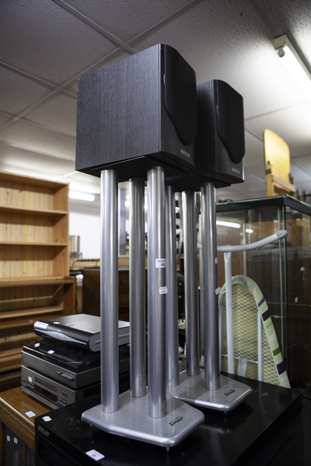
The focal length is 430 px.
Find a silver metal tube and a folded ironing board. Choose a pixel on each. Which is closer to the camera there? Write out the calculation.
Silver metal tube: at (156, 293), depth ≈ 100.9 cm
Folded ironing board: at (251, 334), depth ≈ 154.8 cm
Comparison: 100.9 < 154.8
Closer: silver metal tube
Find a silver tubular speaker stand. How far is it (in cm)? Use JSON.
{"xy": [138, 399], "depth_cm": 111.0}
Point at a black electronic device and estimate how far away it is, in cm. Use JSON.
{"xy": [138, 115], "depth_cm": 100.4}
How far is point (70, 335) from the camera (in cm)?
132.0
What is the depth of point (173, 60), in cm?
101.0
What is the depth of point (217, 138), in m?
1.203
